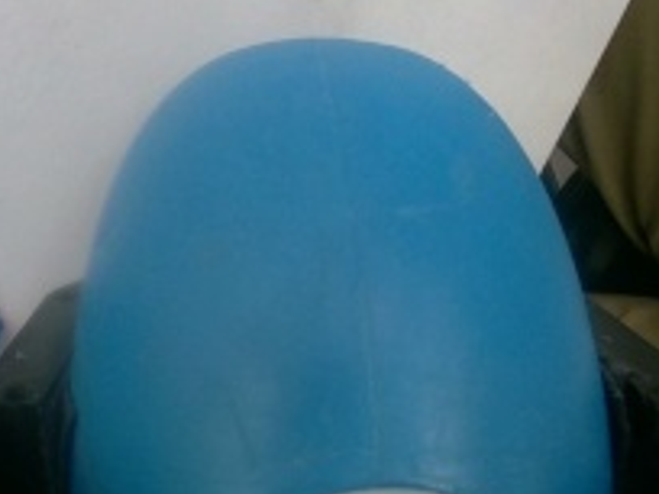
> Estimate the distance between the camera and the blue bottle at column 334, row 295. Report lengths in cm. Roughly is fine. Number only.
7
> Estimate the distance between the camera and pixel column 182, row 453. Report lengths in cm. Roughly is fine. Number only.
7
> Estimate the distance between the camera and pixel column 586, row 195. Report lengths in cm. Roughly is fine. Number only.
51
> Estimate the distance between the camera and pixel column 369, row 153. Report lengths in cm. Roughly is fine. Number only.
8
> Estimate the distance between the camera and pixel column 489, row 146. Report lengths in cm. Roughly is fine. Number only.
9
